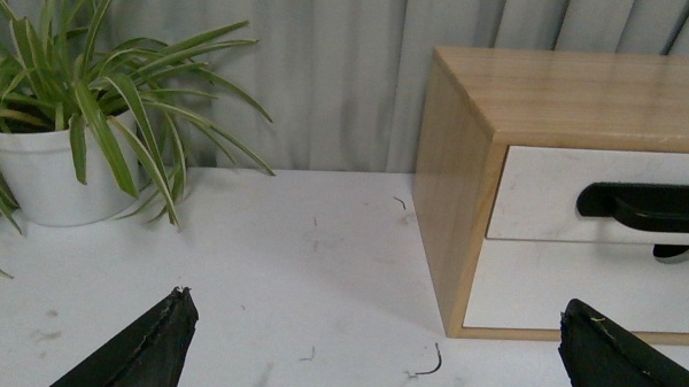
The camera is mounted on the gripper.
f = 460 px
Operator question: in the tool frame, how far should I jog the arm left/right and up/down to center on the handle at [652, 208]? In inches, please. 8.9 inches right; 4.0 inches down
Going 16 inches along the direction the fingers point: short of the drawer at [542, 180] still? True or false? False
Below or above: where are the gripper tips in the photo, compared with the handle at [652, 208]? Below
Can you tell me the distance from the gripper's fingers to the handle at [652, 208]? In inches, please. Roughly 12.6 inches
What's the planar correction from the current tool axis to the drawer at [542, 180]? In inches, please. 5.8 inches right; 3.4 inches down
